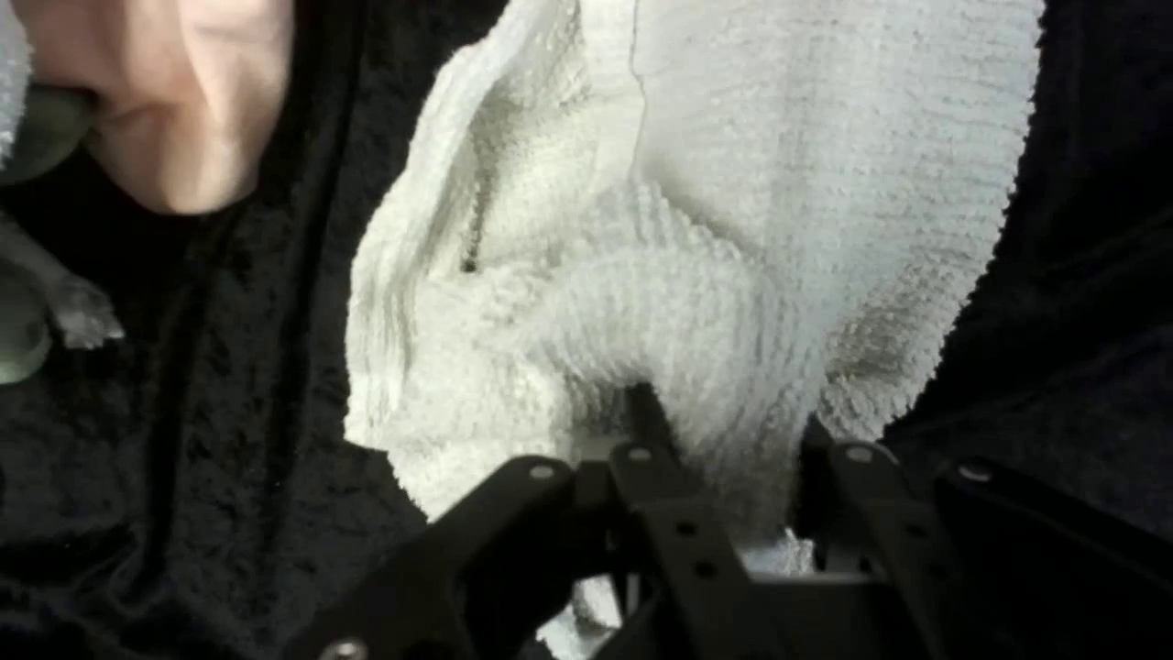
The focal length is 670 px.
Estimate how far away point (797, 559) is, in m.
0.141
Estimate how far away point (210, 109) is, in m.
0.177
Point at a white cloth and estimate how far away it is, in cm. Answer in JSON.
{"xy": [710, 172], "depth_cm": 13.4}
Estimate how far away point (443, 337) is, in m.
0.154
